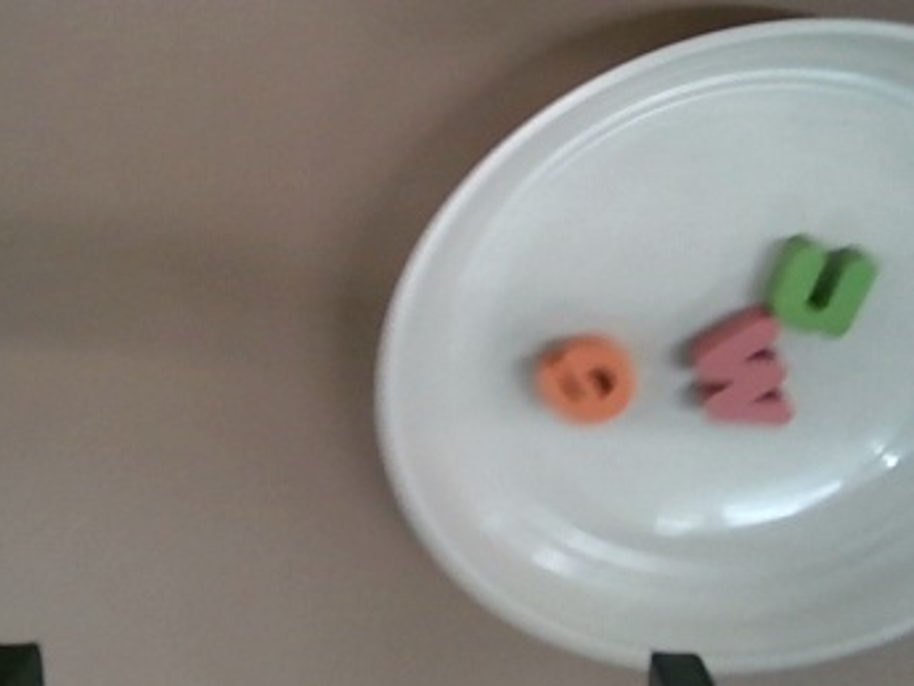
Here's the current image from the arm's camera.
How much should the hand move in the plane normal to the approach direction to point right at the beige plate at (483, 456)? 2.9 centimeters to the right and 0.0 centimeters up
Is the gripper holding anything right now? No, the gripper doesn't appear to be holding anything.
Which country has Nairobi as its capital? Nairobi is the capital of Kenya.
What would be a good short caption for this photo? Colorful toy letters on a plate
How much further along its pointing direction must the tool tip go to reach the level of the beige plate at (483, 456)? 13.0 centimeters
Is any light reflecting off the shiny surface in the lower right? Yes, there are bright reflections.
